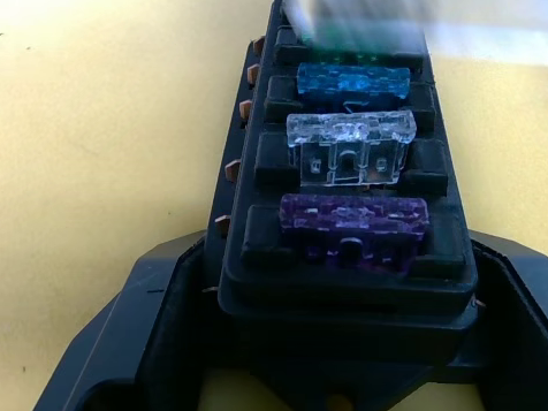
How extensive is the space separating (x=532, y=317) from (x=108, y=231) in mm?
86

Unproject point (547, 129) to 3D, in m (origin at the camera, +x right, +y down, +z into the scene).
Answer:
(0.075, -0.021, 0.122)

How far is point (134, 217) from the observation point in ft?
0.349

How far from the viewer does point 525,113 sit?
0.413 feet

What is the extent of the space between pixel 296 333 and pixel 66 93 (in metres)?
0.106

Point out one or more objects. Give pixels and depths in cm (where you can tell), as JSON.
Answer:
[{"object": "grey-clear fuse", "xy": [351, 149]}, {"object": "purple fuse", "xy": [354, 221], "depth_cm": 6.3}, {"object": "teal fuse", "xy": [354, 81], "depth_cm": 8.6}]

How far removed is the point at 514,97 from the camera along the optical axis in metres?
0.130

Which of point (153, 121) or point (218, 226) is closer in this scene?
point (218, 226)

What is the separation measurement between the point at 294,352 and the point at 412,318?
0.063 feet

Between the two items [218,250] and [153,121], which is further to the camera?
[153,121]

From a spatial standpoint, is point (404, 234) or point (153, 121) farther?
point (153, 121)

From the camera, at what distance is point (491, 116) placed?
12.5cm

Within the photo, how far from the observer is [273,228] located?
6.7 cm

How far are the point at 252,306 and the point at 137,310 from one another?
1.6 centimetres

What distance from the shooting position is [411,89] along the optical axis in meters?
0.088

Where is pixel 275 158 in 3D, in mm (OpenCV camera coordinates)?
(0, -8, 78)

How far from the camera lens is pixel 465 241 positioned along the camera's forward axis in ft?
0.215

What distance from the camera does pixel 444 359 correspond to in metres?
0.071
